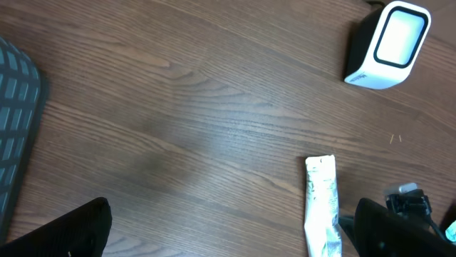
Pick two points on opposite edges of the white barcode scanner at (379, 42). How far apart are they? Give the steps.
Real size ≈ 10.2 cm
Edges: (356, 32), (415, 58)
Size in pixels = √((415 − 356)² + (58 − 32)²) = 64 px
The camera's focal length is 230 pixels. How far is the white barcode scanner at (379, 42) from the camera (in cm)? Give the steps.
Distance from the camera = focal length × real size ÷ size in pixels = 230 × 10.2 ÷ 64 = 36.7 cm
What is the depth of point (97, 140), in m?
0.36
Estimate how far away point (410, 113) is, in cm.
45.3
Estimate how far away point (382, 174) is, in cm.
44.1
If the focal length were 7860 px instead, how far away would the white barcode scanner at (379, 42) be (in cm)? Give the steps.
Distance from the camera = focal length × real size ÷ size in pixels = 7860 × 10.2 ÷ 64 = 1252.7 cm
